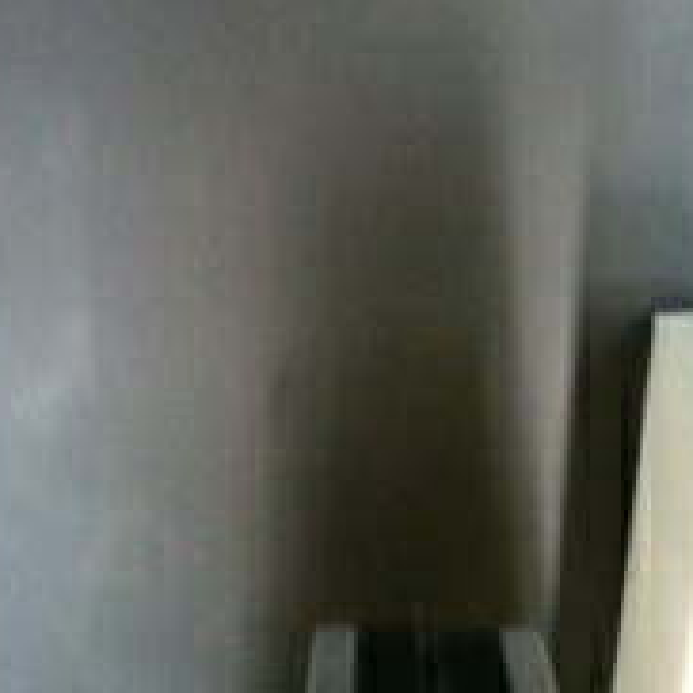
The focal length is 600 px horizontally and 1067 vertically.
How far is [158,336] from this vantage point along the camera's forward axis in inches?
5.42

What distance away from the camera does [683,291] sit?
0.13m

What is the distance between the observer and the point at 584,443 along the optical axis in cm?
14.4

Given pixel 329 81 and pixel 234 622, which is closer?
pixel 329 81

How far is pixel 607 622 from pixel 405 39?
0.10 meters

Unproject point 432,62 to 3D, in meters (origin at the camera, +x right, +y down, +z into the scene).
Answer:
(0.017, -0.032, 0.121)

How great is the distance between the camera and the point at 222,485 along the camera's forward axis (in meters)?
0.15

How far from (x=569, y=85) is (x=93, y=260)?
103mm

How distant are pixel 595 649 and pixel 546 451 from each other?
4.1cm

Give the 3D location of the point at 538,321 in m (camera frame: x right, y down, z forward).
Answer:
(0.044, -0.003, 0.136)

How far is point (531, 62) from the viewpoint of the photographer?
121mm

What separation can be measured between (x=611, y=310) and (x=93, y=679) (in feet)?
0.47

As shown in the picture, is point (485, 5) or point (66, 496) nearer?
point (485, 5)

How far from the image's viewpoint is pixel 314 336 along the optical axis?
0.451ft

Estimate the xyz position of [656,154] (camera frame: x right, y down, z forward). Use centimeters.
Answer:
(6.6, -2.3, 12.5)

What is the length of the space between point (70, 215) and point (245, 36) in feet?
0.14

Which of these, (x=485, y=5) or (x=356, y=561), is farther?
(x=356, y=561)

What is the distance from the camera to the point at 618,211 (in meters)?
0.13

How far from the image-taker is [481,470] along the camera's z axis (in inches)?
5.77

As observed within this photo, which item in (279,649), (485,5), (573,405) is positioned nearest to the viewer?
(485,5)

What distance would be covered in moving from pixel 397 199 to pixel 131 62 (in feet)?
0.18

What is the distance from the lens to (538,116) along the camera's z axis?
124 millimetres

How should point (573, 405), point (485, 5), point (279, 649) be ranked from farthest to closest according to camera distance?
point (279, 649), point (573, 405), point (485, 5)
